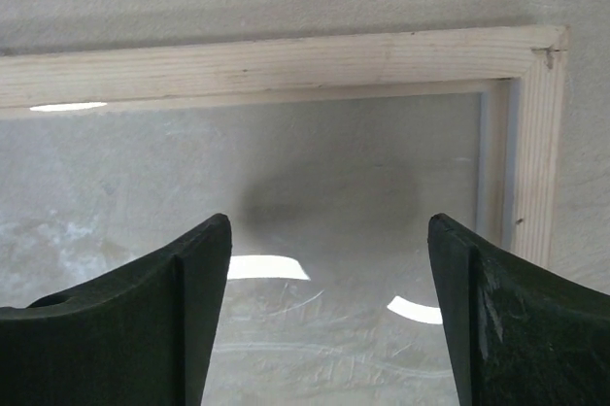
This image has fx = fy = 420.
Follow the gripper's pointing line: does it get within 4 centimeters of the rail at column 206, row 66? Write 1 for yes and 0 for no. 0
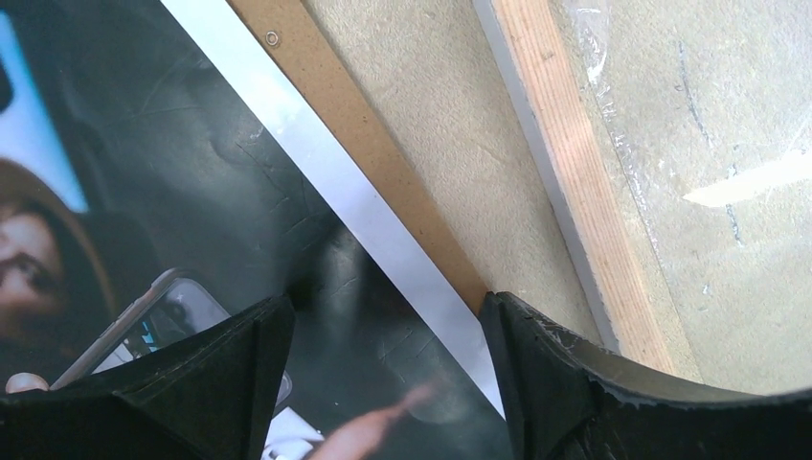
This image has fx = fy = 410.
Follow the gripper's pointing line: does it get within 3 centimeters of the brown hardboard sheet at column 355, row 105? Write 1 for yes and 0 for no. 0
